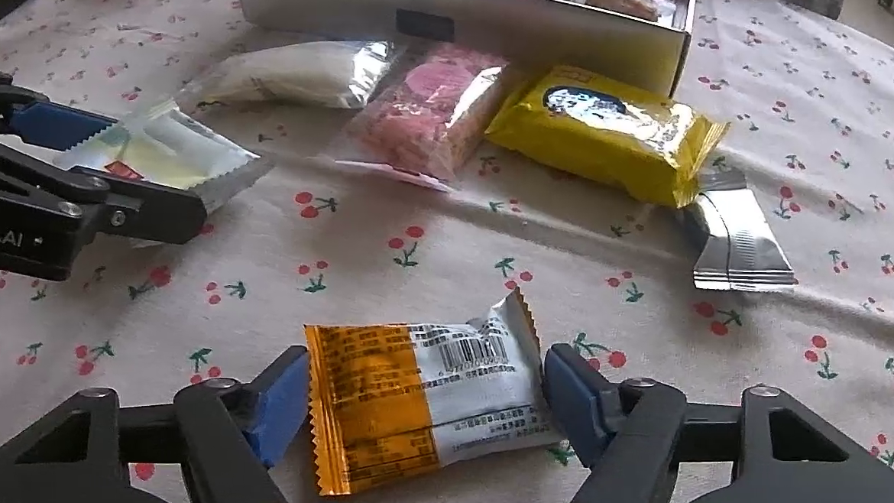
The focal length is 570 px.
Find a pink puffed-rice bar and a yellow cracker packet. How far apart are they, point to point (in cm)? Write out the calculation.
Pink puffed-rice bar: pixel (426, 124), depth ≈ 20.3 cm
Yellow cracker packet: pixel (587, 124), depth ≈ 21.1 cm
Offset across the image ≈ 6.2 cm
Depth offset = 21.1 − 20.3 = 0.8 cm
Distance = √(offset across the image² + depth offset²) = √(6.2² + 0.8²) = 6.3 cm
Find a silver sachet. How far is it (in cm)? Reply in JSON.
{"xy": [740, 252], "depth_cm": 17.2}
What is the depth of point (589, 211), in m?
0.209
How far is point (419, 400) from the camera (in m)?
0.127
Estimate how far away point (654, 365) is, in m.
0.163
